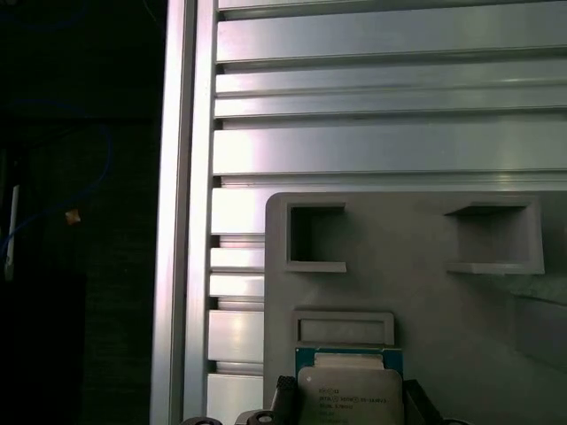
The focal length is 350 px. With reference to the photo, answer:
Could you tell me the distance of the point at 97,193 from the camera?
121.9cm

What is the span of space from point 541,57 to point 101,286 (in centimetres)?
129.9

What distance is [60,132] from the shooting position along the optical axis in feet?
4.074

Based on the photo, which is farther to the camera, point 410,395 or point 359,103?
point 359,103

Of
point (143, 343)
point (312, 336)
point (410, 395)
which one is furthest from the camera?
point (143, 343)

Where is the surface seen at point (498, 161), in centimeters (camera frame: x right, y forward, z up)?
(13.5, 21.9, 3.5)

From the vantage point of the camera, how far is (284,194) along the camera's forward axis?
0.214 metres

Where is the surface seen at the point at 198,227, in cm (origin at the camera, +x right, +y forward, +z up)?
(-5.4, 22.4, -0.6)

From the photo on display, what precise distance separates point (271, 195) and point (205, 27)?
0.420 ft

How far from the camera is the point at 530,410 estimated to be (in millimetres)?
209

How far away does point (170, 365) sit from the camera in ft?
0.713

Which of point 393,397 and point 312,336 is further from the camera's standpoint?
point 312,336

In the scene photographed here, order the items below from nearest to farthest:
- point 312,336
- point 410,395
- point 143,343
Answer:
point 410,395 < point 312,336 < point 143,343

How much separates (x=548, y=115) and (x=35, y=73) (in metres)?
1.568

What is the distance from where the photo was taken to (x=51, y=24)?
4.182 feet

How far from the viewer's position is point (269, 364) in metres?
0.209

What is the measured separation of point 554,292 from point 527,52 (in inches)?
6.01

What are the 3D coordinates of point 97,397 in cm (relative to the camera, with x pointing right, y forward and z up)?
(-63.2, 117.3, -61.0)

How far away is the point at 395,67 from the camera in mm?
225

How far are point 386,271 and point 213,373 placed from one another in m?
0.125

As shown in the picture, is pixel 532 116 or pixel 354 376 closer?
pixel 354 376

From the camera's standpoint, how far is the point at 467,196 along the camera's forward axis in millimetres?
212

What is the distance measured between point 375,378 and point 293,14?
23.1cm
